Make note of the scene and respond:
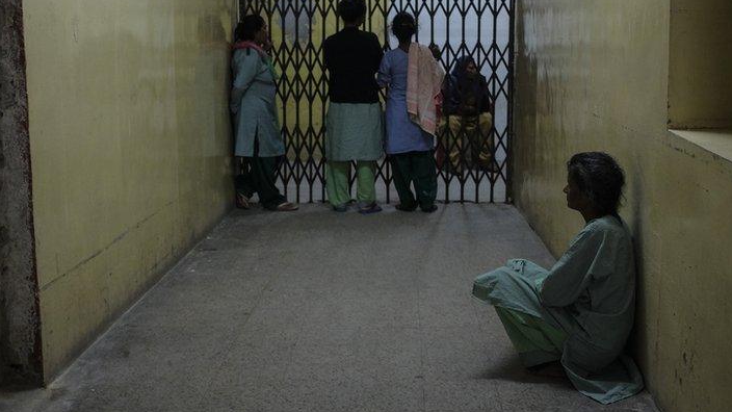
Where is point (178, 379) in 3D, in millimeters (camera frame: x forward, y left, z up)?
(3821, 740, -682)

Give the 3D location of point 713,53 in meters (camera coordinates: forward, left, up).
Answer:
(3.25, -1.18, 0.52)

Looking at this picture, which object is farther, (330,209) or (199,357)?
(330,209)

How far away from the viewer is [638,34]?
3680 millimetres

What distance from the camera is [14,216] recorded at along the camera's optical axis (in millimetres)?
3458

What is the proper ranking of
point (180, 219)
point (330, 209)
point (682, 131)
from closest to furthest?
1. point (682, 131)
2. point (180, 219)
3. point (330, 209)

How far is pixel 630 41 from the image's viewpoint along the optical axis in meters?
3.82

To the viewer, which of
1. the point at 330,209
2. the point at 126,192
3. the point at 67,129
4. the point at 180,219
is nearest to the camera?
the point at 67,129

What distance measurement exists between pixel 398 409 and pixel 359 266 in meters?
2.28

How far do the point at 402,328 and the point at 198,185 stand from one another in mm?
2388

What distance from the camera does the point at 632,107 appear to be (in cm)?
378

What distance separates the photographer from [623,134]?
155 inches

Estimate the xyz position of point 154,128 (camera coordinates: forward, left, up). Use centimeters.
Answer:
(522, 115, 42)

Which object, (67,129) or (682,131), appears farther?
(67,129)

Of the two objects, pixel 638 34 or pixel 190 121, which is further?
pixel 190 121

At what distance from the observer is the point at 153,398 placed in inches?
142

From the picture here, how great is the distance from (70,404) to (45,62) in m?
1.26

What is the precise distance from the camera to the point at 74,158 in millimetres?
3944

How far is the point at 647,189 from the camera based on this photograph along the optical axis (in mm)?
3536

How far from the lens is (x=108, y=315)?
447 centimetres

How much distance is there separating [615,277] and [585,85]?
1.56 metres

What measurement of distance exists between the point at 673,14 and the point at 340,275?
2795mm

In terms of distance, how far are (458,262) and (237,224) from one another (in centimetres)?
194
